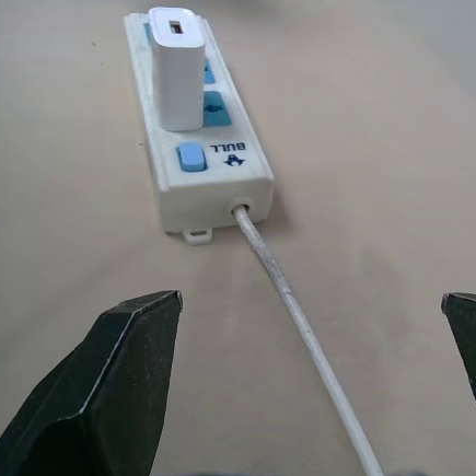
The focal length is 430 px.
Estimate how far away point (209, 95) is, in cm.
24.7
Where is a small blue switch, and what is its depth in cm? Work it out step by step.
Position in the image: (190, 153)
Opposite edges: (178, 159), (204, 154)
Size in the image = √((204 - 178)² + (159 - 154)²) = 26 px
Actual size ≈ 1.3 cm
Depth = focal length × actual size / size in the image = 430 × 1.3 / 26 = 21.5 cm
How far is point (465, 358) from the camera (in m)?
0.094
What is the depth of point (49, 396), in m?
0.060
